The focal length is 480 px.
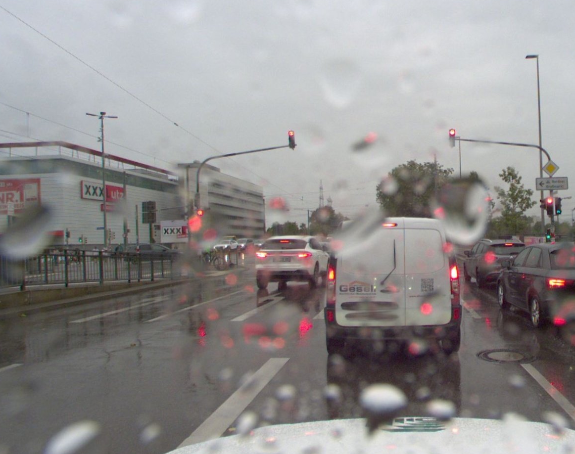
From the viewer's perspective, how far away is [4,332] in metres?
11.7

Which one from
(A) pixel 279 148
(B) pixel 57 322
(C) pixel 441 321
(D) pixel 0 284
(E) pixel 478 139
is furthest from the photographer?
(A) pixel 279 148

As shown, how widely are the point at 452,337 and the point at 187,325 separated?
66.0ft

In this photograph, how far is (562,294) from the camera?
6.59m

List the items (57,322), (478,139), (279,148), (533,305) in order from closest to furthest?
(533,305)
(57,322)
(478,139)
(279,148)

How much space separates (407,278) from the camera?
5.67m

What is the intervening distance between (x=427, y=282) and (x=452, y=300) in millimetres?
380

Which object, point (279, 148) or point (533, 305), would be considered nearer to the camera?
point (533, 305)

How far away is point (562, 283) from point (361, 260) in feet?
11.5

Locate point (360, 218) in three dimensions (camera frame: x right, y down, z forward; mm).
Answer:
(961, -97, 5951)

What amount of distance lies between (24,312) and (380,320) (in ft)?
28.4

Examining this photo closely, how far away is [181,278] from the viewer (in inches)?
781

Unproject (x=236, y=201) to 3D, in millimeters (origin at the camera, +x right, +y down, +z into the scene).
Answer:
(-1286, -740, 14792)

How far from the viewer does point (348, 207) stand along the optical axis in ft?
19.4

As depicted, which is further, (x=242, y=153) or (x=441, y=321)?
(x=242, y=153)

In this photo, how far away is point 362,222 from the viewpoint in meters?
5.90

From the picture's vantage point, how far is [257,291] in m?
14.9

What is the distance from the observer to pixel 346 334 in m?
5.75

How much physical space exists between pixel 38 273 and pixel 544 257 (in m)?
11.3

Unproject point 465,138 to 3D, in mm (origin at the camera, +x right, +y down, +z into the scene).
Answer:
(8761, -4303, 22115)

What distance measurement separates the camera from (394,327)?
222 inches

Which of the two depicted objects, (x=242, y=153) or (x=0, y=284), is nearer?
(x=0, y=284)

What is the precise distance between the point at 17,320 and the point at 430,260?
8.93 metres
